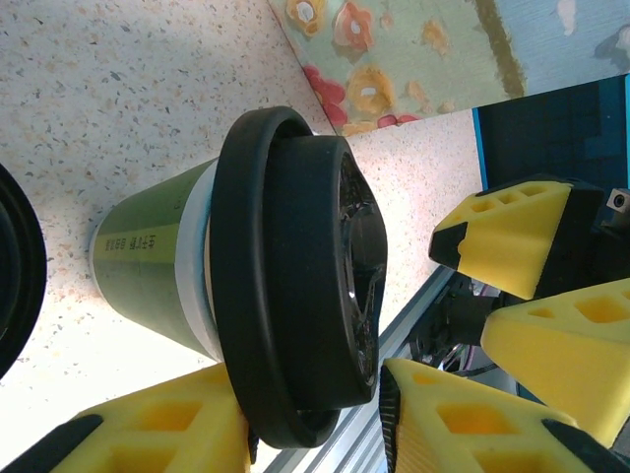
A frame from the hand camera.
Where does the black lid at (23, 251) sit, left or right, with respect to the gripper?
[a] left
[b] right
[a]
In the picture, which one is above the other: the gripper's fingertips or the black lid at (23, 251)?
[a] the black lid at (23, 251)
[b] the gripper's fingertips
[a]
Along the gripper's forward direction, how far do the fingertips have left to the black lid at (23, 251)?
24 millimeters
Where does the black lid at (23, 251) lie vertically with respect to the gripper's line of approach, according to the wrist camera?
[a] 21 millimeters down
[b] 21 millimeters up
[b]
